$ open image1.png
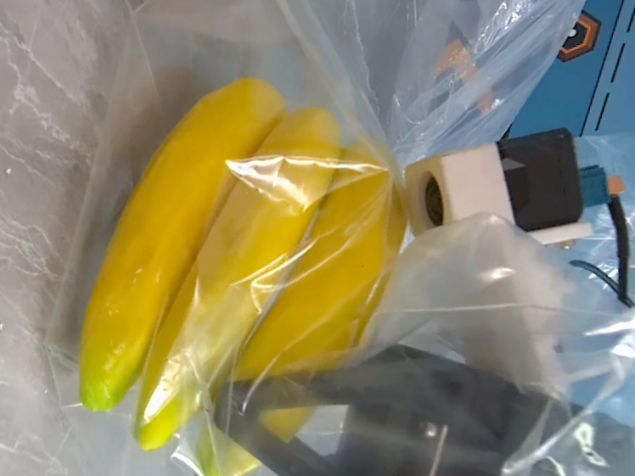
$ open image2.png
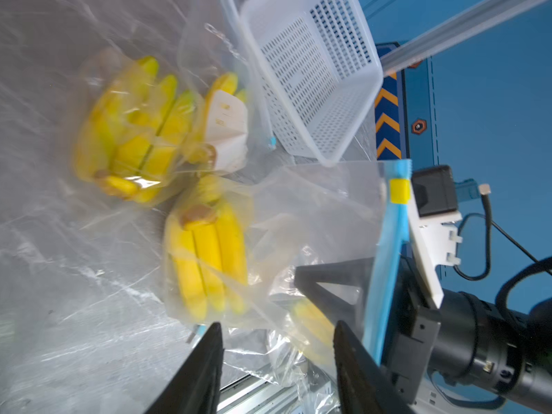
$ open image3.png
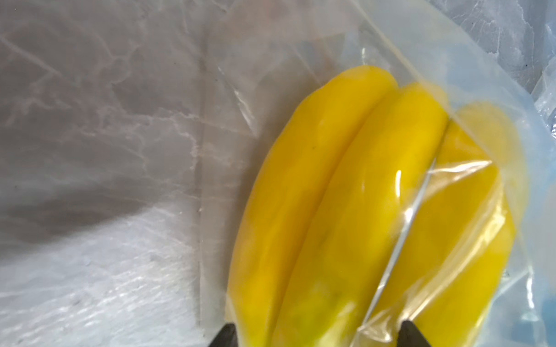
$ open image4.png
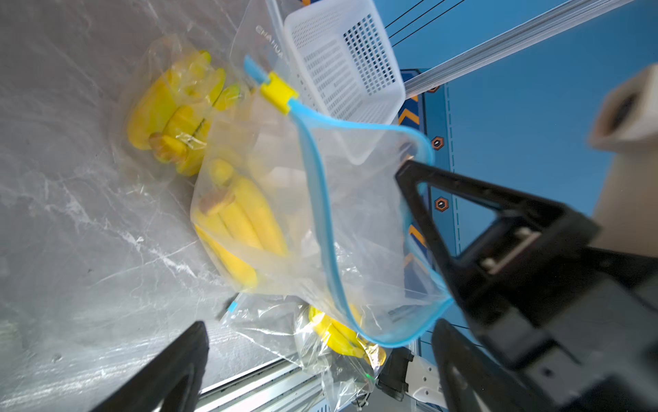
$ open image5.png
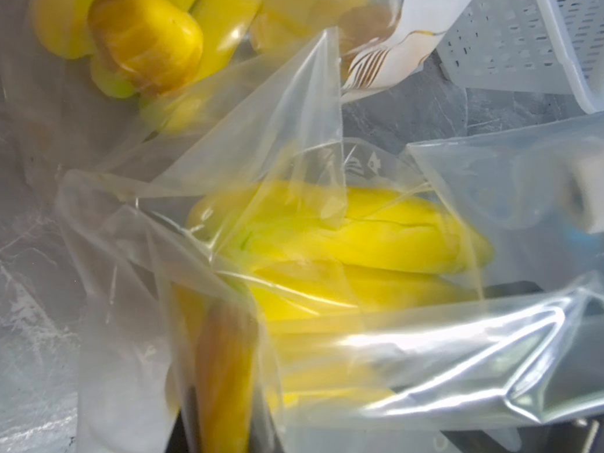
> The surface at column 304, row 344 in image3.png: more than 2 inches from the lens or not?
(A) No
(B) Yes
B
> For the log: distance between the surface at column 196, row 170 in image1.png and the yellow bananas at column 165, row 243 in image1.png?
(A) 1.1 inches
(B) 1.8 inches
A
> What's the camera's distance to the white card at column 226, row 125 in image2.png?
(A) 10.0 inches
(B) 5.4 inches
A
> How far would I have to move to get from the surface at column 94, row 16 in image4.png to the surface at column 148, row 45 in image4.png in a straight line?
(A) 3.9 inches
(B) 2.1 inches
B
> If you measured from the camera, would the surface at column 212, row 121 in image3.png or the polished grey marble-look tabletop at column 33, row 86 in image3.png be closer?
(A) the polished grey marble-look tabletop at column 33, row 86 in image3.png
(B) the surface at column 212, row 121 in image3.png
A
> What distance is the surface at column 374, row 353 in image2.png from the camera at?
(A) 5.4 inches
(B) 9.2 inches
A
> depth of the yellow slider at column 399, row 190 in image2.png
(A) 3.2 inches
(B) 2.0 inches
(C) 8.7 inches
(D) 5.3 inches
D
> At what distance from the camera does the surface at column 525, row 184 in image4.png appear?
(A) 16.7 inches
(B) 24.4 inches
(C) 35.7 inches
B
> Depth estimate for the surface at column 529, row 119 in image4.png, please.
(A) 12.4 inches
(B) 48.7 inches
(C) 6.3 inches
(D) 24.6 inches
D
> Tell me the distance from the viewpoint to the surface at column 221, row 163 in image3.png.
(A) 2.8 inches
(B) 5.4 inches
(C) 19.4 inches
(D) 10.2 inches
B
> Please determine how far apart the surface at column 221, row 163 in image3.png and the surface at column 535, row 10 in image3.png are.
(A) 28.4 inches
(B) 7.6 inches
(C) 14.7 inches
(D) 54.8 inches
C
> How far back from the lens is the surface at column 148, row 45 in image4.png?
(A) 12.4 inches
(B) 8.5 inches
A
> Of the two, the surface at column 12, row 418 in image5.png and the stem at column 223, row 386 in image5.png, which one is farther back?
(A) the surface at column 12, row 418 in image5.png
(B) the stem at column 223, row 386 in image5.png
A
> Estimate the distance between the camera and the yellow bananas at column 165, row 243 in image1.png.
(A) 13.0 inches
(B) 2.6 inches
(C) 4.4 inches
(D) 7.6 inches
D
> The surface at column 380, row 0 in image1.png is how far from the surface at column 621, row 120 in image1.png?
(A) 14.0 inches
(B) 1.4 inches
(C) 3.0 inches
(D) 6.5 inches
A
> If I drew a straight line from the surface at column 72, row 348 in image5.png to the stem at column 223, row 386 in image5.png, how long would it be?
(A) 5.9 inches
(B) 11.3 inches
A
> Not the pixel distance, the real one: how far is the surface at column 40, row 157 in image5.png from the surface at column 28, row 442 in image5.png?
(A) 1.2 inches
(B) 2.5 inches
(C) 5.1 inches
C
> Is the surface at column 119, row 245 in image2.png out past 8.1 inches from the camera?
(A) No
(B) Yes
B
